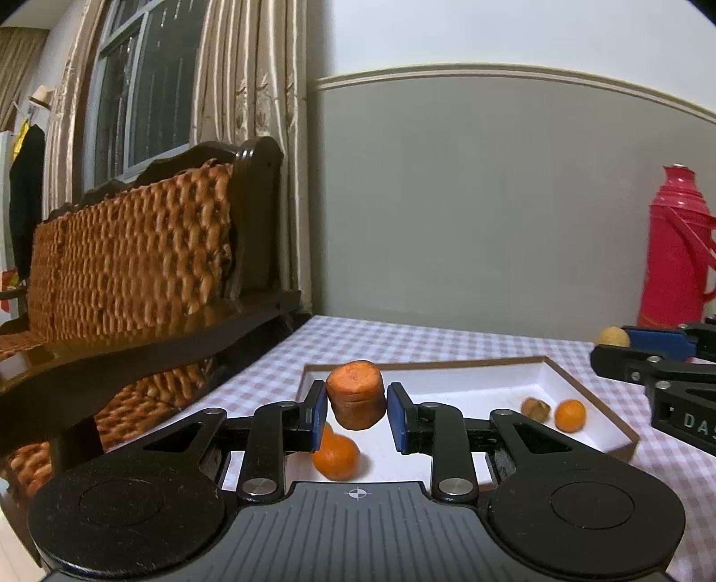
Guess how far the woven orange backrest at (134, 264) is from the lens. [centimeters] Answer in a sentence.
In camera coordinates, the woven orange backrest at (134, 264) has a depth of 69.0cm.
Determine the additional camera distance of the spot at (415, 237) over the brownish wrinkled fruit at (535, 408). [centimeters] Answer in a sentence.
The distance from the camera to the spot at (415, 237) exceeds that to the brownish wrinkled fruit at (535, 408) by 35.8cm.
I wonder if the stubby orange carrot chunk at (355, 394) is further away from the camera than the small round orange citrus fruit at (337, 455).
no
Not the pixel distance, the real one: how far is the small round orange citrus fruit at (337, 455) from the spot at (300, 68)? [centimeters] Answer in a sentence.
distance from the small round orange citrus fruit at (337, 455) to the spot at (300, 68) is roughly 75.9cm
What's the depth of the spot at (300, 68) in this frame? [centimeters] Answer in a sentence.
The spot at (300, 68) has a depth from the camera of 60.6cm.
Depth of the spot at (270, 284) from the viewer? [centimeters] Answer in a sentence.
The range from the camera to the spot at (270, 284) is 70.9cm.
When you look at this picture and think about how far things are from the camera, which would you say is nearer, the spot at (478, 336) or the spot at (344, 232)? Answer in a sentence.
Between the spot at (478, 336) and the spot at (344, 232), the one closer to the camera is the spot at (478, 336).
